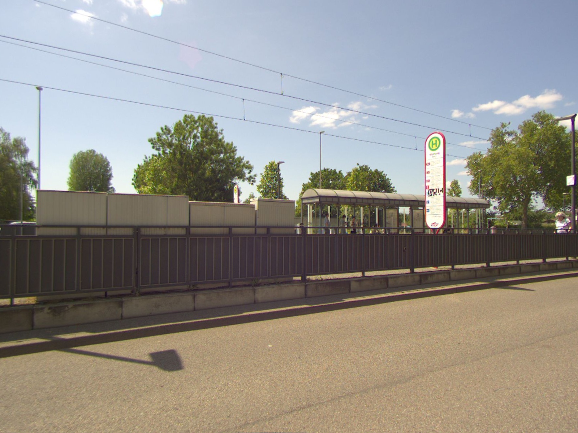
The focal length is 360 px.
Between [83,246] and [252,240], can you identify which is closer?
[83,246]

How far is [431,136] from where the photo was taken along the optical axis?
8.77m

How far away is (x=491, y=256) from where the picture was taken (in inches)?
377

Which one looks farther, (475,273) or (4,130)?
(4,130)

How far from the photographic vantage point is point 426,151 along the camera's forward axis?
891 cm

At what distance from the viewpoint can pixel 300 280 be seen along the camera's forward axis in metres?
6.30

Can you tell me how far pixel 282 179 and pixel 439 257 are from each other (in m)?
32.3

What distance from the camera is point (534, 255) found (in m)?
11.5

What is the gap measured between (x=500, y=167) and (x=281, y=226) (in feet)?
189

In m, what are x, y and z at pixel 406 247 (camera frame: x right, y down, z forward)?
(2.54, 0.64, 7.82)

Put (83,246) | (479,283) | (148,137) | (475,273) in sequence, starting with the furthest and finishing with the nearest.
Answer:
(148,137), (475,273), (479,283), (83,246)

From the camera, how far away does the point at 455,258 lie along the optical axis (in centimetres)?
876

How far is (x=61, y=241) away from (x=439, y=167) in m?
7.87

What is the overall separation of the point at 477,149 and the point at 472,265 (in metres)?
61.9

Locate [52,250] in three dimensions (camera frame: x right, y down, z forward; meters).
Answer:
(-3.01, 0.41, 4.40)

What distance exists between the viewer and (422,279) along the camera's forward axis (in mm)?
7907

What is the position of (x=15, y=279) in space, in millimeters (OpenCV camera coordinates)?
(-3365, 743, 4223)

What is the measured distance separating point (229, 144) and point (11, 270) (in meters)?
48.6

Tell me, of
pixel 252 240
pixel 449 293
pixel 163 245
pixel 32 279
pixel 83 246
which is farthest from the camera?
pixel 449 293

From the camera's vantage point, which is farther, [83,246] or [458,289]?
[458,289]

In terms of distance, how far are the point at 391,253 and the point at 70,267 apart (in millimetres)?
5879

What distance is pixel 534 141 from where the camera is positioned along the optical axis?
187 ft

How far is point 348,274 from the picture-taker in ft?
23.3
